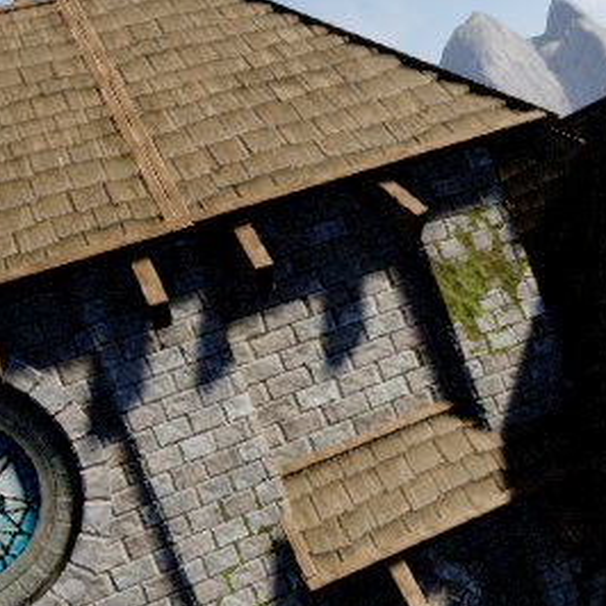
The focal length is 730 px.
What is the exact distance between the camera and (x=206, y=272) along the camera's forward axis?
6362 millimetres

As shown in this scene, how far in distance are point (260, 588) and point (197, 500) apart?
0.90 m

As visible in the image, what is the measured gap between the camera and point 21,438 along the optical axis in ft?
19.1

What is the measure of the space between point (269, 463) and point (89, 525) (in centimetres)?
150

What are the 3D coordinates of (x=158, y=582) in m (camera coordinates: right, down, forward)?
(-1.17, 2.28, 5.68)

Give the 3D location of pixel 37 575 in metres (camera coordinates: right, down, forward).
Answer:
(-2.09, 2.17, 5.59)

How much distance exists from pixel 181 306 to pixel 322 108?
2250mm

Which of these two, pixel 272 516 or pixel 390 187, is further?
pixel 390 187

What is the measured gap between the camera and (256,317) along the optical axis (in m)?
6.38

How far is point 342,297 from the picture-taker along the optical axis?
6.58 m

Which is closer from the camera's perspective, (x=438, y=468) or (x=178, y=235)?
(x=178, y=235)

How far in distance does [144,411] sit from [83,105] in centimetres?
292

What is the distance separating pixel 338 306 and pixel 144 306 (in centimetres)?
169

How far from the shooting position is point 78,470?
19.3 ft

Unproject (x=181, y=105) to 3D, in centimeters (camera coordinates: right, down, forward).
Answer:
(-109, -172, 692)

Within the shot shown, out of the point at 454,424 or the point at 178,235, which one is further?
the point at 454,424

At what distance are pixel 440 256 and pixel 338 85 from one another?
6.21 feet

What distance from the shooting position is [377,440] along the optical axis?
639cm

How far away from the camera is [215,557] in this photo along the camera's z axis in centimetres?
571

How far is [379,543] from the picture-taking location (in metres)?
5.73

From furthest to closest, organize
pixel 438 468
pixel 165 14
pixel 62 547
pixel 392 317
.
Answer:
pixel 165 14
pixel 392 317
pixel 438 468
pixel 62 547

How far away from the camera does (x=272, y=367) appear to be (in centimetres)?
632

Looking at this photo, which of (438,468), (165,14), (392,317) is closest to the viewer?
(438,468)
